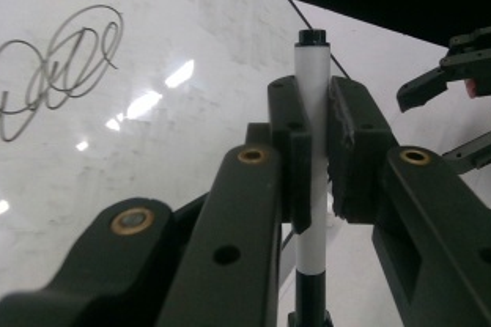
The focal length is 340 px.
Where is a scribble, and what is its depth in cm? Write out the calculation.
Location: (65, 73)
Edge pixels: (14, 40), (57, 108)
Size in the image = √((57 - 14)² + (108 - 40)²) = 80 px
Real size ≈ 4.1 cm
Depth = focal length · real size / size in the image = 340 · 4.1 / 80 = 17.4 cm
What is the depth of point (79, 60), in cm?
19.1
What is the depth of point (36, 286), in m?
0.156
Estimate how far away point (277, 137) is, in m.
0.086
